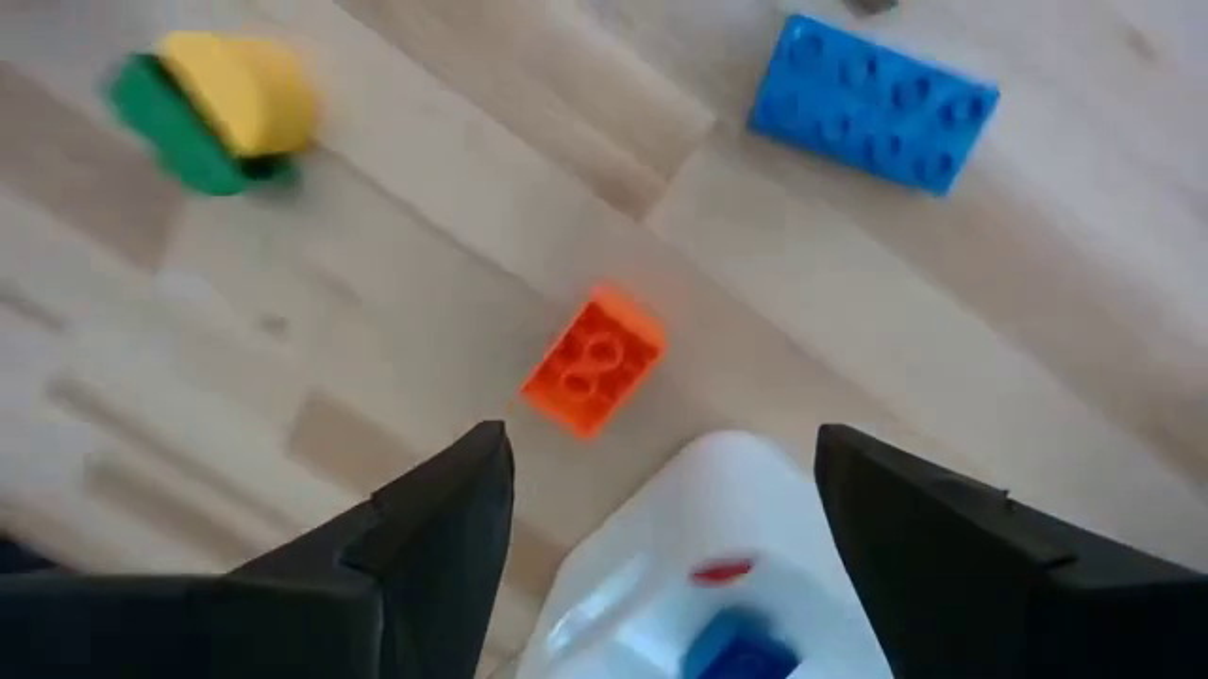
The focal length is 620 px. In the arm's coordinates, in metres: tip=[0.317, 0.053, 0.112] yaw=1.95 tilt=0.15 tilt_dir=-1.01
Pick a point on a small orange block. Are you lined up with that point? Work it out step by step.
Small orange block: pixel (589, 359)
Going straight down, the gripper lands at: (695, 269)
Gap right in the picture ~ -0.035 m
Gap up in the picture ~ -0.028 m
Picture right, in the arm's axes = (cos(yaw), sin(yaw)) = (cos(1.95), sin(1.95)) = (-0.370, 0.929)
Picture up, in the arm's axes = (-sin(yaw), cos(yaw)) = (-0.929, -0.370)
Move = gap right * picture right + gap up * picture up = -0.035 * (-0.370, 0.929) + (-0.028) * (-0.929, -0.370) = (0.039, -0.022) m
New position = tip + move = (0.317, 0.053) + (0.039, -0.022) = (0.356, 0.031) m
Length of the move = sqrt(0.039**2 + (-0.022)**2) = 0.045 m
Lined up (within 0.02 m)? 0.045 >= 0.02, so no
